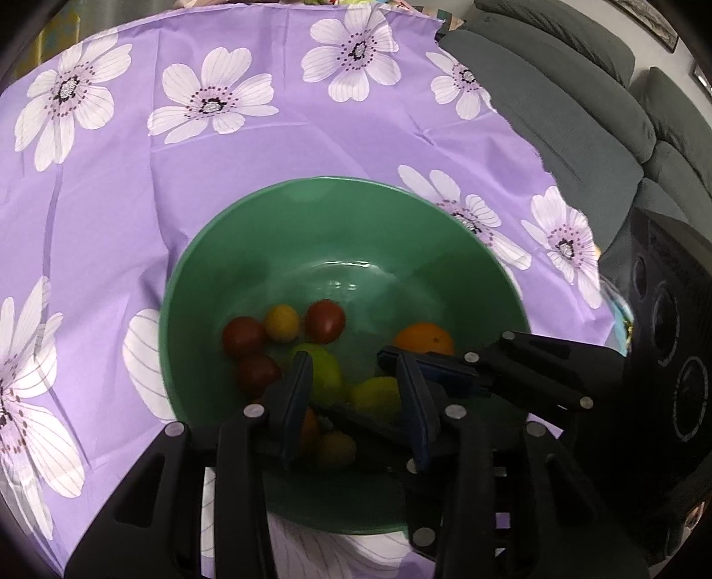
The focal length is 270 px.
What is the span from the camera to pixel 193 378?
109 mm

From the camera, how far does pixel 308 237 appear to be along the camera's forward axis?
19.6cm

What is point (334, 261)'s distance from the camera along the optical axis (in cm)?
21.6

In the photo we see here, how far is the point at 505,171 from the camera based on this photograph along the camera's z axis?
1.484 feet

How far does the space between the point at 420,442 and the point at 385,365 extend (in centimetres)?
7.0

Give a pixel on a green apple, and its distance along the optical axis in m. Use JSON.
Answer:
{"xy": [327, 374], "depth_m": 0.150}

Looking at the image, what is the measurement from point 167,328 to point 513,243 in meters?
0.432

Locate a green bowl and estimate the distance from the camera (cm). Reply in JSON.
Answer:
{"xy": [213, 276], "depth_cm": 14.3}

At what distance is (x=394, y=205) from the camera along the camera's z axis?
19.3cm

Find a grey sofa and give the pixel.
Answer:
[578, 89]

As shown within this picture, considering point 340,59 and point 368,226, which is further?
point 340,59

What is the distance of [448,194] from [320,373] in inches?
13.47

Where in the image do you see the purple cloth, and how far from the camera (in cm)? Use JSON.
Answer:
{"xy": [177, 177], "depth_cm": 23.6}

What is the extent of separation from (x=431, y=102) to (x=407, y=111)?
0.064 metres

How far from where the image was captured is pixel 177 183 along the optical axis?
231 mm

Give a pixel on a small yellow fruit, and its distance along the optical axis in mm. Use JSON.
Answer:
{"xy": [281, 321], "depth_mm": 171}

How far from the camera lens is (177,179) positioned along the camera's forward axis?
0.235 m

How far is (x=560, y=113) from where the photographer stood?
0.411 m

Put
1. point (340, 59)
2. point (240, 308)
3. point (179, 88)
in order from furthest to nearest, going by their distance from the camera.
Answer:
point (340, 59)
point (179, 88)
point (240, 308)

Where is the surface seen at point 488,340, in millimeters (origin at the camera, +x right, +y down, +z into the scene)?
(93, 35, 175)

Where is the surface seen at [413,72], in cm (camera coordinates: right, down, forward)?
(12.6, -48.8, 45.6)

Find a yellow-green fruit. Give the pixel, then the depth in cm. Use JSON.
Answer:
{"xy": [376, 396], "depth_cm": 14.7}

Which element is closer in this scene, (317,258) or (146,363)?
(146,363)
